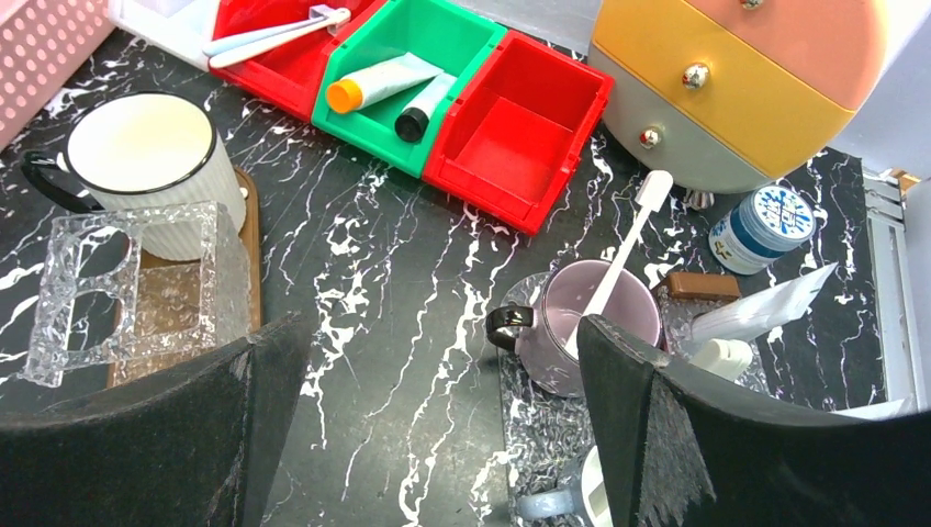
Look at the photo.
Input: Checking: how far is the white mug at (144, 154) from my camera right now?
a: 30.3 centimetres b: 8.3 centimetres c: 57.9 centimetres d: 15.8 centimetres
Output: a
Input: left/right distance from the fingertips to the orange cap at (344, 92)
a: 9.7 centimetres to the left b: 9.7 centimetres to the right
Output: a
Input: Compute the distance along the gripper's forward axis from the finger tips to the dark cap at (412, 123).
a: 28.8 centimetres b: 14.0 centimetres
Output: a
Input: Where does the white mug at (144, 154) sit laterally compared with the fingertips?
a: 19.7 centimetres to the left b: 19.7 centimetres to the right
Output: a
